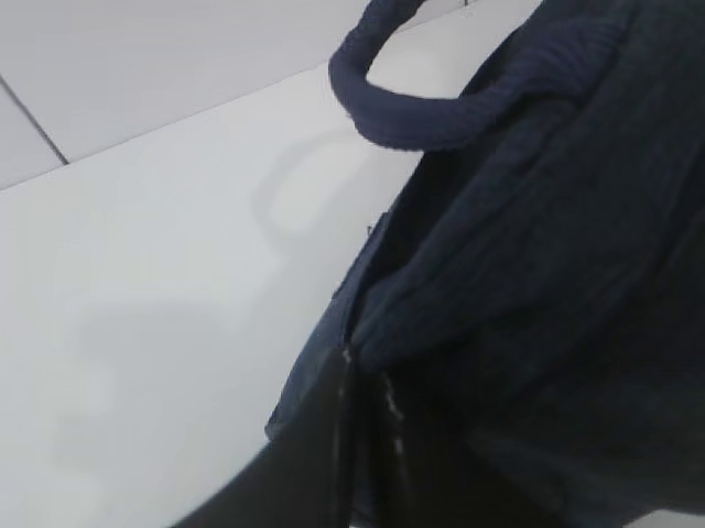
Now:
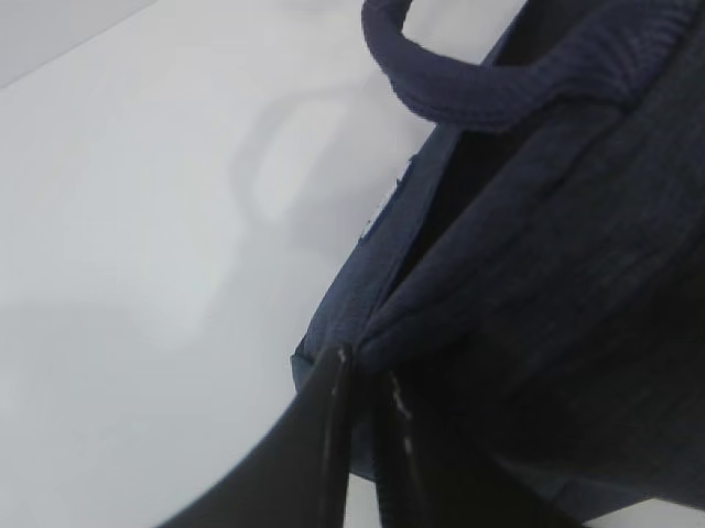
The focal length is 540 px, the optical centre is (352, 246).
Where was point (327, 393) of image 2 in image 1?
on the gripper
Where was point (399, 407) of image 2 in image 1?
on the gripper
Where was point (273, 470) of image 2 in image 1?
on the gripper
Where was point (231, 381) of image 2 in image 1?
hidden
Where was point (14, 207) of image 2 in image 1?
[168, 226]
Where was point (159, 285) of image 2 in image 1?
[274, 320]
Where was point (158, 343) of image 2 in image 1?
[264, 373]
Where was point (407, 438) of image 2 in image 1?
on the gripper
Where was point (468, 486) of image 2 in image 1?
on the gripper
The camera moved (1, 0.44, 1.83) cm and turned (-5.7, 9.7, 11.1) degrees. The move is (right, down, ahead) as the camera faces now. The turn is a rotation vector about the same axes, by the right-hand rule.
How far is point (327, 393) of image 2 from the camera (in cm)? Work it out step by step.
Same point in image 1: it moves with the camera, so can't triangulate
Depth by eye ≈ 9.6 cm
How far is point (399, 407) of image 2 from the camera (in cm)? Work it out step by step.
Same point in image 1: it moves with the camera, so can't triangulate
Depth by eye ≈ 9.9 cm
